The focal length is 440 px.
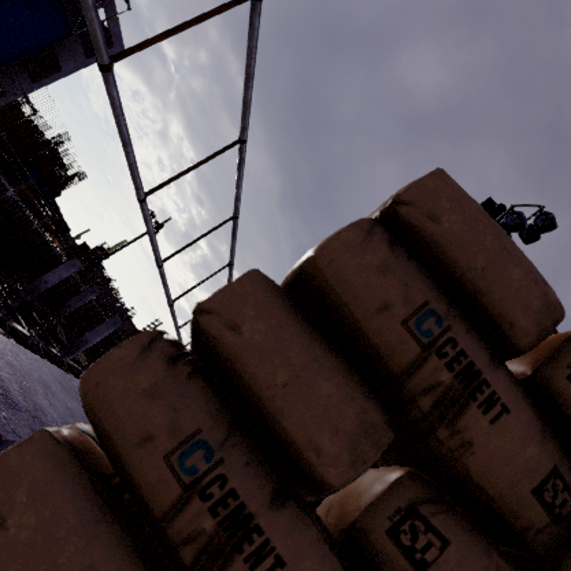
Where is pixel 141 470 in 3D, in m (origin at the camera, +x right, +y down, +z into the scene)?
(-0.20, 0.26, 0.58)

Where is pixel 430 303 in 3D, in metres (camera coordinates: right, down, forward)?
(0.23, 0.03, 0.73)

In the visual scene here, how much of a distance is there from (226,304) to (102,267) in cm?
5123

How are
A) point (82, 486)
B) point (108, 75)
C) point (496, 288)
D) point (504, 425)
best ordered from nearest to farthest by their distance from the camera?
point (82, 486) < point (504, 425) < point (496, 288) < point (108, 75)

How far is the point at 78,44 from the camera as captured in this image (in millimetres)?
28505

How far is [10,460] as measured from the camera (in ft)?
1.85

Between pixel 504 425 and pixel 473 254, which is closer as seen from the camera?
pixel 504 425

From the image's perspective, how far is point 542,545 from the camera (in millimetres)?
680

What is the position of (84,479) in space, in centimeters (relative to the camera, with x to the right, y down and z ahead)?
(-28, 27, 58)

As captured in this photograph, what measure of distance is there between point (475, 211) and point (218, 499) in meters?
0.65

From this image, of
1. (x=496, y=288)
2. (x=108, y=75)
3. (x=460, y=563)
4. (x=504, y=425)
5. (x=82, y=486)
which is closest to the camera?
(x=82, y=486)

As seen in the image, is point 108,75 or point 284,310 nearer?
point 284,310

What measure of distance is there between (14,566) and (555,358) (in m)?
0.87

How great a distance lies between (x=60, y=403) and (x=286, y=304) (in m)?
1.83

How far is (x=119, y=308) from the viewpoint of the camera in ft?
179

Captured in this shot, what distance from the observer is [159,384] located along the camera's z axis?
0.63 meters

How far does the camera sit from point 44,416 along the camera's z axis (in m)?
1.67

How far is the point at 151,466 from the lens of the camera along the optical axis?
0.58 meters

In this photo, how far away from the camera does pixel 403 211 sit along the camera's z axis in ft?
2.64

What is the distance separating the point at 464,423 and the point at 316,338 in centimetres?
26

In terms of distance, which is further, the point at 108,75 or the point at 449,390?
the point at 108,75

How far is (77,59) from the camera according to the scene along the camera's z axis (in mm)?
29242

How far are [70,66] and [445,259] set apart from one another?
3534 centimetres
